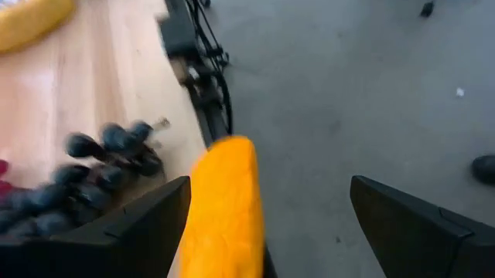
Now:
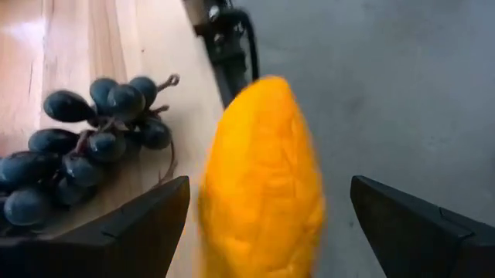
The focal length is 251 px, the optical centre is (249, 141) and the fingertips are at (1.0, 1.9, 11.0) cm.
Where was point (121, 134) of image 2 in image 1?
[124, 166]
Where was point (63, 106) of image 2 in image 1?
[82, 147]
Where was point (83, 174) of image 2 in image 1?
[97, 198]
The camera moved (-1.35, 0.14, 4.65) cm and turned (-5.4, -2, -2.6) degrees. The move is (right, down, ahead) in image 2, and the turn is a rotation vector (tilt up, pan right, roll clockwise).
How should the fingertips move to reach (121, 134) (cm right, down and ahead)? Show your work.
Match in image 1: (124, 166)
Lens distortion: small
With the camera's turn undone = (124, 166) rotated by (5.4, 2, 2.6) degrees = (135, 137)
Parallax in x = 135 - 121 = 14 px
Pixels from centre = 135 - 249 = -114 px
Depth = (focal length * move right - pixels from centre * move ahead) / parallax = (251 * (-1.35) - (-114) * 4.65) / 14 = (-338.85 - (-530.1)) / 14 = 191.25 / 14 = 13.7 cm
Right of the camera = (x - centre x) * depth / focal length = (121 - 249) * 13.7 / 251 = -7.0 cm
Down from the camera = (y - centre y) * depth / focal length = (134 - 141) * 13.7 / 251 = -0.4 cm
From the fingertips = (right, down, depth) - fingertips = (-7.0, -0.4, 13.7) - (1.0, 1.9, 11.0) = (-8.0, -2.3, 2.7) cm
Between the fingers? no
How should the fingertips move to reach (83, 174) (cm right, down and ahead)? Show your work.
Match in image 1: (97, 198)
Lens distortion: small
With the camera's turn undone = (97, 198) rotated by (5.4, 2, 2.6) degrees = (109, 166)
Parallax in x = 109 - 83 = 26 px
Pixels from centre = 109 - 249 = -140 px
Depth = (focal length * move right - pixels from centre * move ahead) / parallax = (251 * (-1.35) - (-140) * 4.65) / 26 = (-338.85 - (-651)) / 26 = 312.15 / 26 = 12.0 cm
Right of the camera = (x - centre x) * depth / focal length = (83 - 249) * 12.0 / 251 = -7.9 cm
Down from the camera = (y - centre y) * depth / focal length = (174 - 141) * 12.0 / 251 = 1.6 cm
From the fingertips = (right, down, depth) - fingertips = (-7.9, 1.6, 12.0) - (1.0, 1.9, 11.0) = (-8.9, -0.3, 1.0) cm
Between the fingers? no
